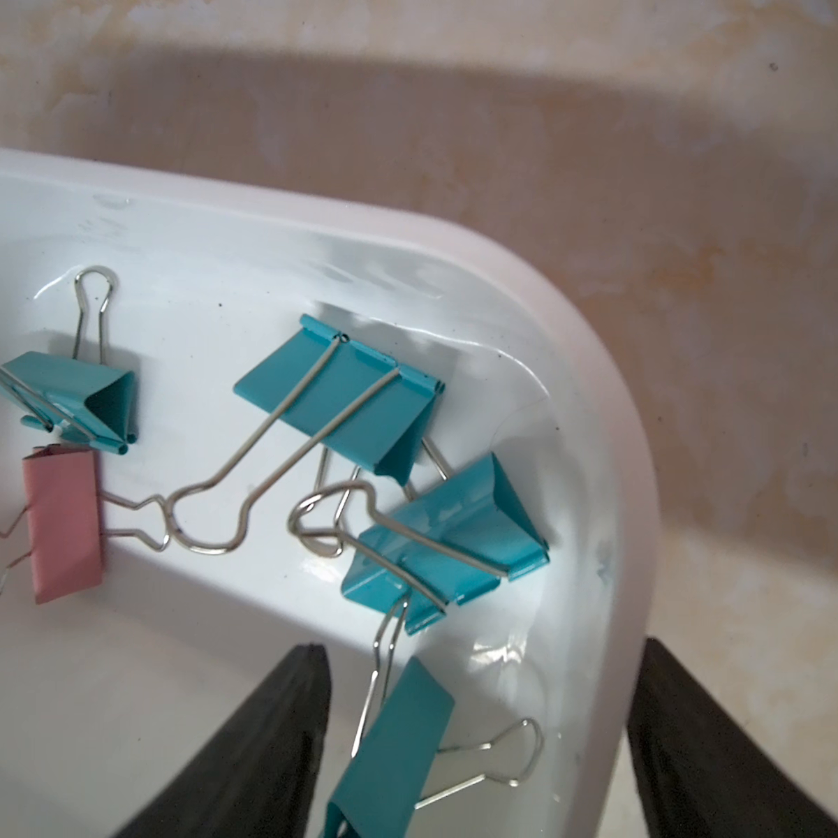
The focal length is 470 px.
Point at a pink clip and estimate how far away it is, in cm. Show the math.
Position in the image: (62, 504)
Edge pixels: (57, 444), (70, 592)
Apparent size = √((70 - 57)² + (592 - 444)²) = 149 px
Real size ≈ 5.5 cm
Distance = focal length × real size / apparent size = 470 × 5.5 / 149 = 17.3 cm
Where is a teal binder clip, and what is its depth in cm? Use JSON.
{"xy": [76, 397], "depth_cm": 16.9}
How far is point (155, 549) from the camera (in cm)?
18.5
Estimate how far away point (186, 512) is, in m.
0.18
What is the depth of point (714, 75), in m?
0.13
